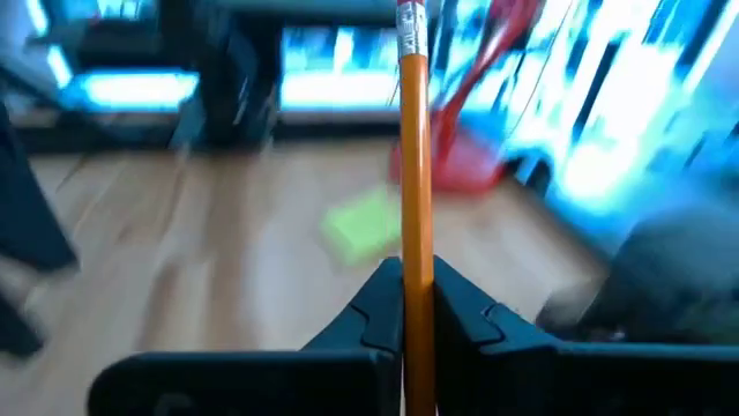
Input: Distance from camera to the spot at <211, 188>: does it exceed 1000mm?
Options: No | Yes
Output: No
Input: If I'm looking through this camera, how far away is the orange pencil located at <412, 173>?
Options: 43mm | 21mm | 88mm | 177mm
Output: 88mm
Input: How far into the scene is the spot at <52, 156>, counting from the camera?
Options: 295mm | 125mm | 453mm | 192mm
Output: 453mm
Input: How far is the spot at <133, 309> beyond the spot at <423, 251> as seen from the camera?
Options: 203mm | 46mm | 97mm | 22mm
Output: 203mm
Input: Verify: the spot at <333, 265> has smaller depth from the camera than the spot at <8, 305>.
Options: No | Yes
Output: No
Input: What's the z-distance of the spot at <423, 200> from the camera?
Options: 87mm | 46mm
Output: 87mm
